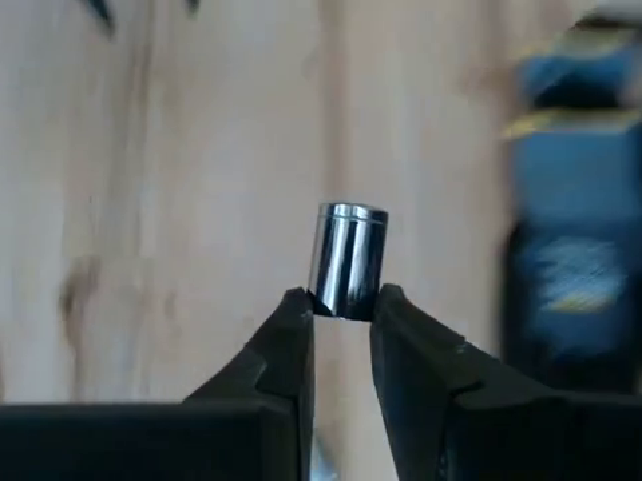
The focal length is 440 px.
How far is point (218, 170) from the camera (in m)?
0.231
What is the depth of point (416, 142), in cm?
25.7
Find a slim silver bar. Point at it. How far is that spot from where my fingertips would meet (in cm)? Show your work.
Where the fingertips would meet: pixel (337, 315), depth ~ 10.9 cm
Slim silver bar: pixel (352, 222), depth ~ 10.0 cm
Forward = object depth - fingertip depth = 10.0 - 10.9 = -0.9 cm
Right of the fingertips ~ 0.3 cm
Down from the fingertips ~ -2.3 cm
Straight-line distance = sqrt(forward**2 + right**2 + down**2) = sqrt((-0.9)**2 + 0.3**2 + (-2.3)**2) = 2.5 cm
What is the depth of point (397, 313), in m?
0.091
